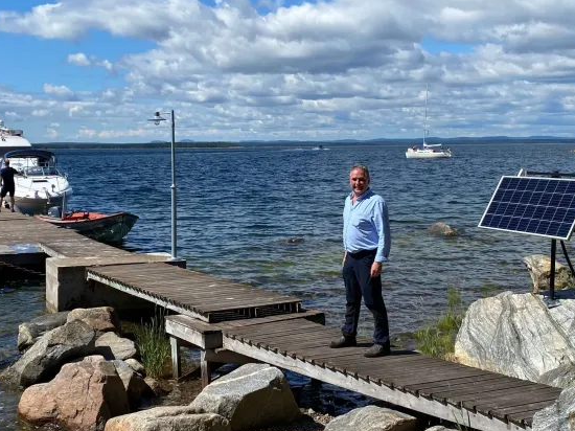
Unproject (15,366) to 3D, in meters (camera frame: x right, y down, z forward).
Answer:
(-3.89, 2.15, 10.43)

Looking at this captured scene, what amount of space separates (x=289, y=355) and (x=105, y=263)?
7.15 meters

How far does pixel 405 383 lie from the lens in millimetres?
7438

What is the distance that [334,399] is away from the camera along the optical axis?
962 cm

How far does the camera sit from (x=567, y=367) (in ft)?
26.2

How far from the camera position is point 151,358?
11.2m

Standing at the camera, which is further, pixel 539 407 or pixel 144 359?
pixel 144 359

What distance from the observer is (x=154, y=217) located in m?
33.7

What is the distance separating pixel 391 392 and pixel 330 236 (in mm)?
18956

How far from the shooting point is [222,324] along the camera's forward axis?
10101 millimetres

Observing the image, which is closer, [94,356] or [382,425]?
[382,425]

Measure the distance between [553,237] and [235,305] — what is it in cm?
451

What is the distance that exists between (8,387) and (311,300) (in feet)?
23.8

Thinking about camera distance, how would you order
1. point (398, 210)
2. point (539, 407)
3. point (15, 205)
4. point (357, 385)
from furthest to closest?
point (398, 210) > point (15, 205) > point (357, 385) > point (539, 407)

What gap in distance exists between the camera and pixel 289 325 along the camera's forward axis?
1006 cm

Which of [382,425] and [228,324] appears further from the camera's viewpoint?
[228,324]

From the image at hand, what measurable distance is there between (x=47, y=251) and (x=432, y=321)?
9.24m

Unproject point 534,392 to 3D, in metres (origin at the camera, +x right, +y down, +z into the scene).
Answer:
(2.36, 1.69, 7.20)

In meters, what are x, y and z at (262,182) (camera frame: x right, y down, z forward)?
(-2.12, -2.81, 62.53)

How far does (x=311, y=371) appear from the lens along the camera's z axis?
27.7 ft

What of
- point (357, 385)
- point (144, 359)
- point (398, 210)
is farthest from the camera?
point (398, 210)

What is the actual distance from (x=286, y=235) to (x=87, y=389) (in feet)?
59.0

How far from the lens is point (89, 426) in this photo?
8524 mm
